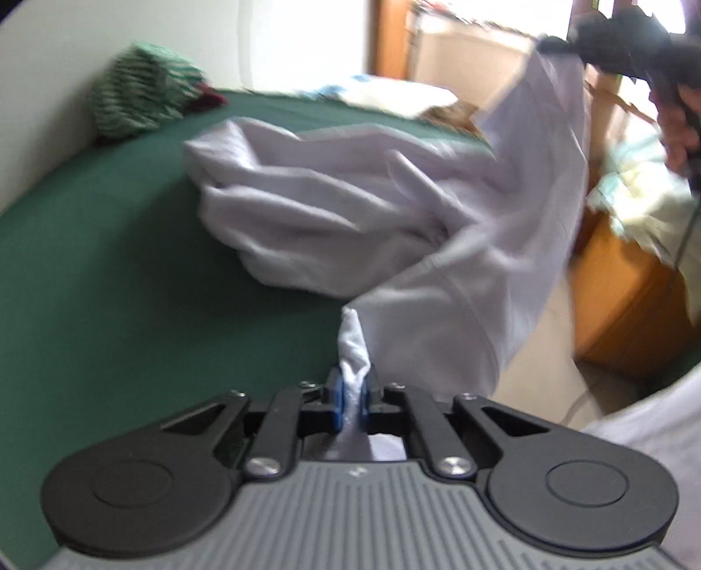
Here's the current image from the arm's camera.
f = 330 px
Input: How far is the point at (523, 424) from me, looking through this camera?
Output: From the viewpoint of this photo, the point at (523, 424) is 3.1 inches away.
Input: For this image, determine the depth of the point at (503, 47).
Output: From where the picture was taken, the point at (503, 47) is about 66.7 inches away.
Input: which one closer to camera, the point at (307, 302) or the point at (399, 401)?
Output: Depth-wise, of the point at (307, 302) and the point at (399, 401), the nearer is the point at (399, 401).
